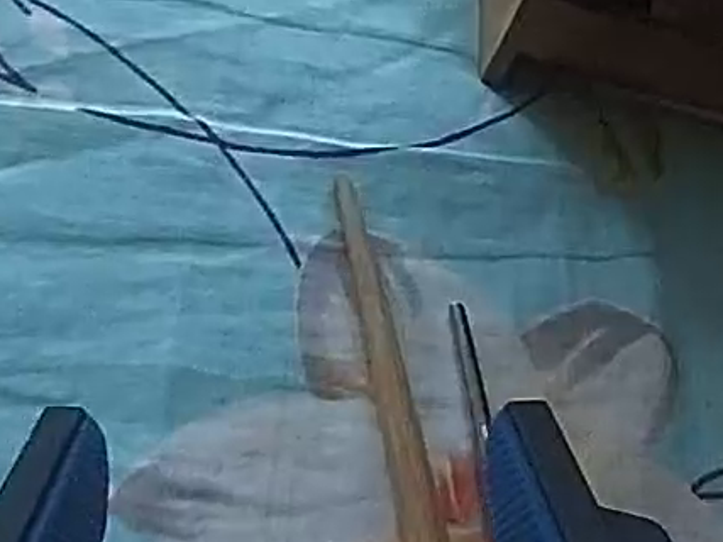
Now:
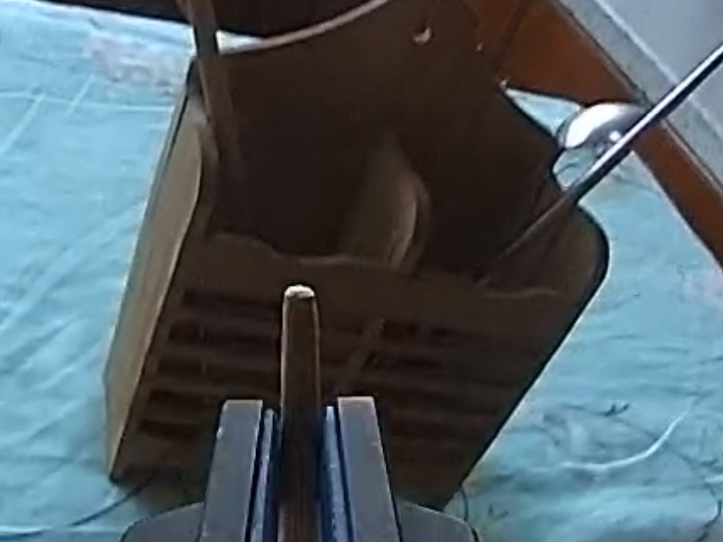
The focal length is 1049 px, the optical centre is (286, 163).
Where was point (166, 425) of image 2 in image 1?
out of view
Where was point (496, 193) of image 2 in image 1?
out of view
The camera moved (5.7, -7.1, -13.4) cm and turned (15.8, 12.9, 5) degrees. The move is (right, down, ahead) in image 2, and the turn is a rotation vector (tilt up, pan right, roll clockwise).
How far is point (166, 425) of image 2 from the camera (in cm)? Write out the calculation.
Match in image 1: out of view, so can't triangulate
Depth by eye ≈ 35.3 cm
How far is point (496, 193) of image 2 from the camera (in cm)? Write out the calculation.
Match in image 1: out of view, so can't triangulate
Depth by eye ≈ 37.9 cm
